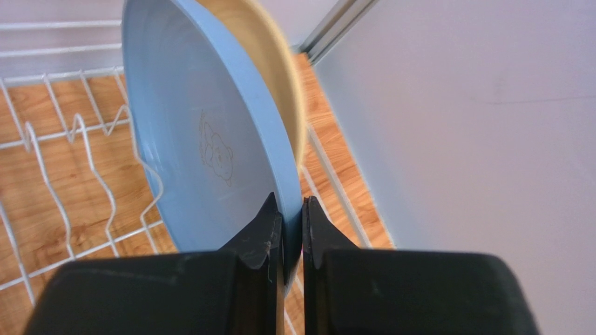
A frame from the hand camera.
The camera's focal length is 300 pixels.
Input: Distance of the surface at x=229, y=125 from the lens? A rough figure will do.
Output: 16 centimeters
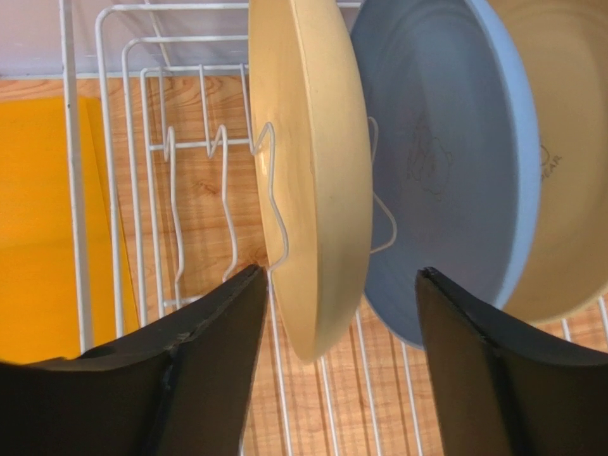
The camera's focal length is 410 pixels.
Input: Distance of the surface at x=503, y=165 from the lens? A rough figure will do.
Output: 14 centimeters
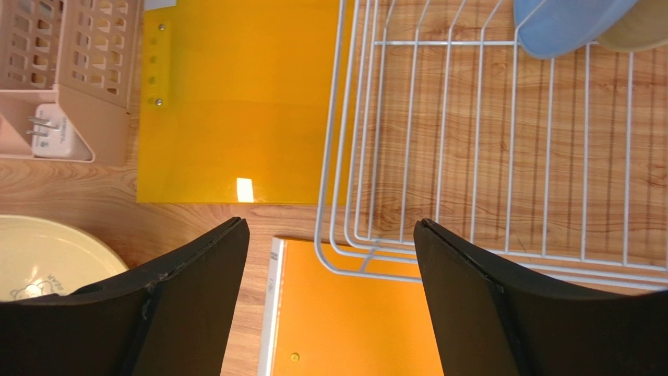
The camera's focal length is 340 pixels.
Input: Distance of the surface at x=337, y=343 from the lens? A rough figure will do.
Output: 33 centimeters
